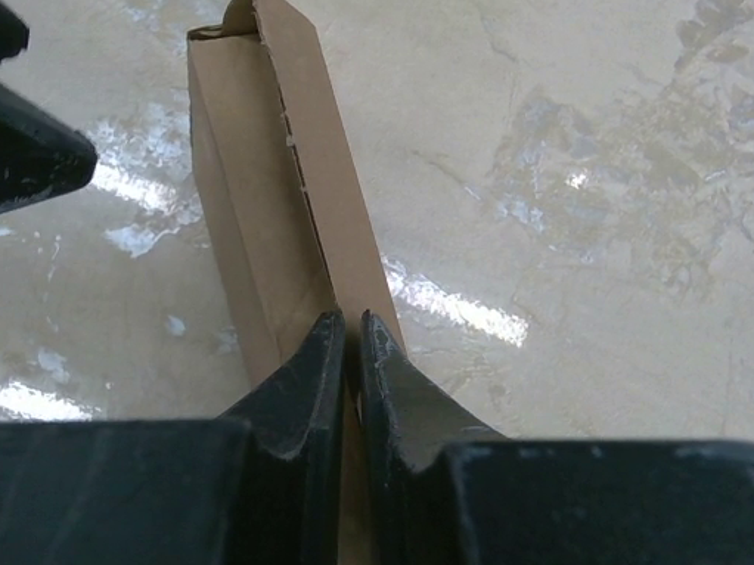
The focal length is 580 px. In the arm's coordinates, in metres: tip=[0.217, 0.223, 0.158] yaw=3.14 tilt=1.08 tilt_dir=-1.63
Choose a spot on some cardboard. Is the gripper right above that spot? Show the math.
Cardboard: at (294, 247)
Where the gripper would land: (321, 350)
Error right in the image ≈ -0.015 m
Error up in the image ≈ 0.023 m
Image right, in the arm's axes = (cos(yaw), sin(yaw)) = (cos(3.14), sin(3.14)) = (-1.000, 0.002)
Image up, in the arm's axes = (-sin(yaw), cos(yaw)) = (-0.002, -1.000)
Move = error right · image right + error up · image up = -0.015 · (-1.000, 0.002) + 0.023 · (-0.002, -1.000) = (0.015, -0.023) m
Goal = tip + move = (0.217, 0.223) + (0.015, -0.023) = (0.232, 0.200) m
Length of the move = √(0.015² + (-0.023)²) = 0.027 m
Lined up (within 0.02 m)? 0.027 ≥ 0.02, so no
